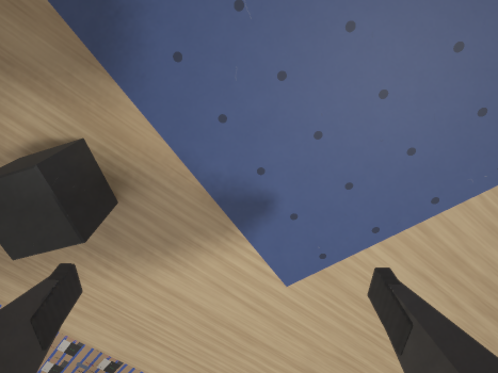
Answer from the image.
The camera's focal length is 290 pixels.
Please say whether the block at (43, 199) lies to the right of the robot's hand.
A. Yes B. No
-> B
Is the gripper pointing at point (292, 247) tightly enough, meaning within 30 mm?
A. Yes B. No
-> B
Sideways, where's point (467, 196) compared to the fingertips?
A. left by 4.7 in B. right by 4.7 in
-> B
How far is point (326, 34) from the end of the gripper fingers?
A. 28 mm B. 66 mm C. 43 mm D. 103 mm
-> D
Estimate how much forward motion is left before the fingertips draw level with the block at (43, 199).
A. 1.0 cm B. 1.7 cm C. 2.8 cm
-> C
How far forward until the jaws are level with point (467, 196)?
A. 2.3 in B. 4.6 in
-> A
